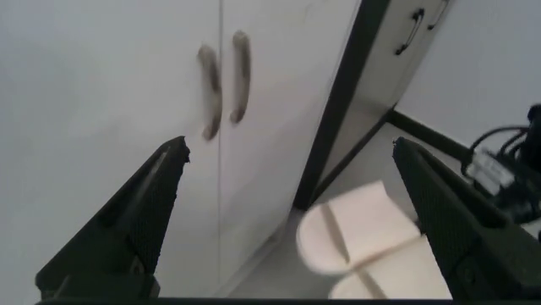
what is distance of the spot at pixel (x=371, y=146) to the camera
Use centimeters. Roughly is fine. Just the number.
138
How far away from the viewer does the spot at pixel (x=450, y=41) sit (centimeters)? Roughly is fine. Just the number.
115
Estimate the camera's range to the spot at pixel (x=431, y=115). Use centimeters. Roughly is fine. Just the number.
136
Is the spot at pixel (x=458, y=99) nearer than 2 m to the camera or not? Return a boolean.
true
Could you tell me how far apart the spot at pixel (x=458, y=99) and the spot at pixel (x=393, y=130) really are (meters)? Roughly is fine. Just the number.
0.32
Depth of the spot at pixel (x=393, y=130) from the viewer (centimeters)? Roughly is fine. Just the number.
145
